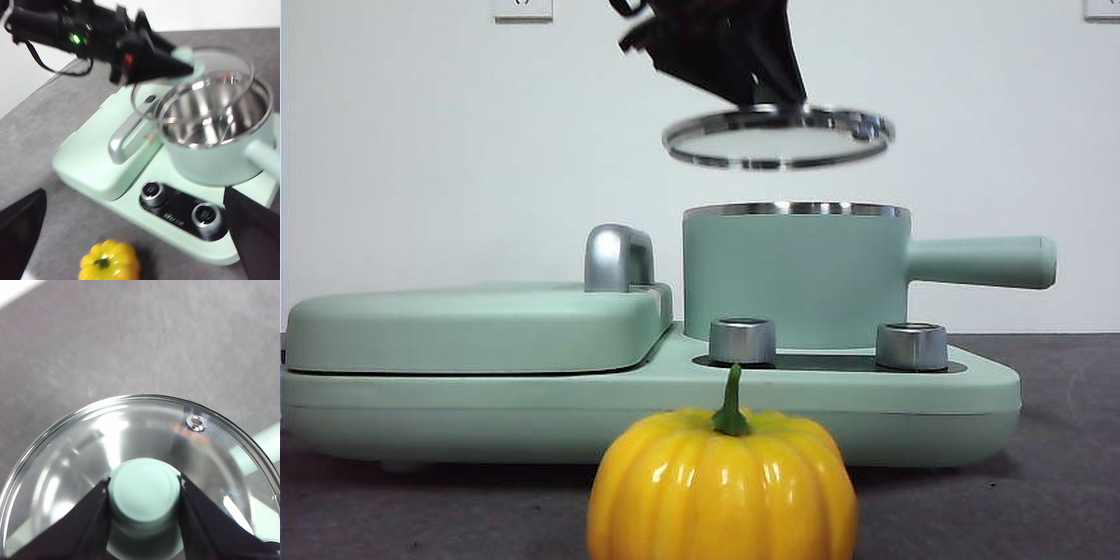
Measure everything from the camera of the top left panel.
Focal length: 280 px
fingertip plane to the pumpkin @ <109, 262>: 17.6 centimeters.
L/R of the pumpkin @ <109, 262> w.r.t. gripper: Left.
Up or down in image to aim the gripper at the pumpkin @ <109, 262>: Down.
